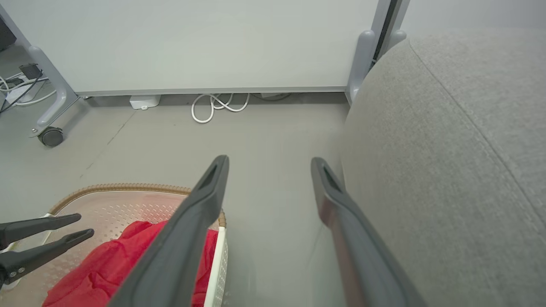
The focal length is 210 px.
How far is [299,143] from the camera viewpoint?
0.61m

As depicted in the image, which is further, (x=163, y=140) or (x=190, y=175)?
(x=163, y=140)

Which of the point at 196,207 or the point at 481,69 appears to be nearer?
the point at 196,207

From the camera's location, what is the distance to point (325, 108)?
710 mm

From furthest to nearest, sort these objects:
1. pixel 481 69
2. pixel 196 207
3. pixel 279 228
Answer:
pixel 279 228
pixel 481 69
pixel 196 207

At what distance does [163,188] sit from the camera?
33.8 centimetres

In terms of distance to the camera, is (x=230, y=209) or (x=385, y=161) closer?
(x=385, y=161)

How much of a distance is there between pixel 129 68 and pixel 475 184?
0.81 m

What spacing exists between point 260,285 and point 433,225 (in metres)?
0.33

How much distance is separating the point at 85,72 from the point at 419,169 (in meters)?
0.90

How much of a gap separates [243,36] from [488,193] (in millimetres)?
579

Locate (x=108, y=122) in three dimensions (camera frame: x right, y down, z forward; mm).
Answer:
(-563, -100, 705)

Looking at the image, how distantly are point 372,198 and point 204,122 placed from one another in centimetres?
57.2

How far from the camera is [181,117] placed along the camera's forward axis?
710mm

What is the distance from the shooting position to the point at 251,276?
39.3cm

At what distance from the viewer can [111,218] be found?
38.9cm

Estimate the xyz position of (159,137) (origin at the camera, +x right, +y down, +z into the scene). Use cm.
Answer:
(-35.0, -4.4, 64.6)

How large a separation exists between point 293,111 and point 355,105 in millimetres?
358

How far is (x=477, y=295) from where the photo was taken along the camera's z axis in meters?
0.11

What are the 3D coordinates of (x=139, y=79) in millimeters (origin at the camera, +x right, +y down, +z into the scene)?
(-423, -232, 658)

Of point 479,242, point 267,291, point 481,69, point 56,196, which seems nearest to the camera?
point 479,242

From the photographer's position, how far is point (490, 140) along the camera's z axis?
14.1 cm

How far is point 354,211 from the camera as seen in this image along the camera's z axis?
72 millimetres
